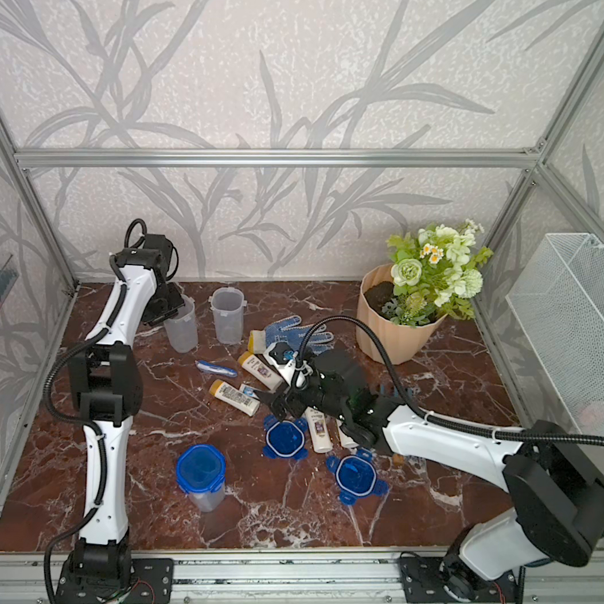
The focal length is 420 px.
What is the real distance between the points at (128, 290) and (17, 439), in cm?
54.3
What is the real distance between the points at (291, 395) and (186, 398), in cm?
33.4
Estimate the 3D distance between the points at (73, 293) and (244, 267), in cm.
51.3
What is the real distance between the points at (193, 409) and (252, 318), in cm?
30.4
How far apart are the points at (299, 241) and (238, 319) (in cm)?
31.5
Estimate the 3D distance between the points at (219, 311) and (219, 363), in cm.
14.7
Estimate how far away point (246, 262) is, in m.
1.228
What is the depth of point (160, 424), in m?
0.952
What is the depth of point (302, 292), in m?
1.212
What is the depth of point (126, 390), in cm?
62.7
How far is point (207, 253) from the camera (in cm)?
120.2
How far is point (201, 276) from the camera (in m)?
1.271
